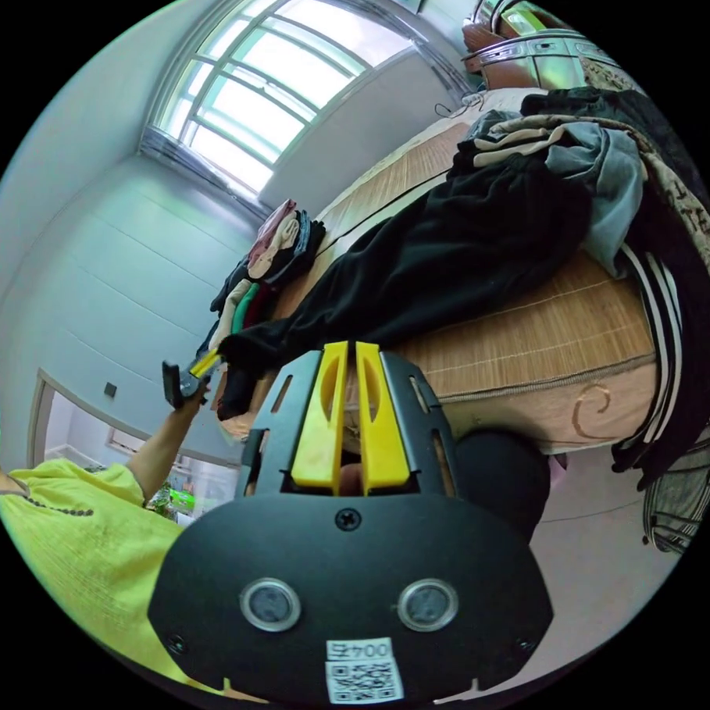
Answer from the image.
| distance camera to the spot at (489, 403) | 19.8 cm |
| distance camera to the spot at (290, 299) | 85.9 cm |
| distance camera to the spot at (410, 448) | 6.8 cm |
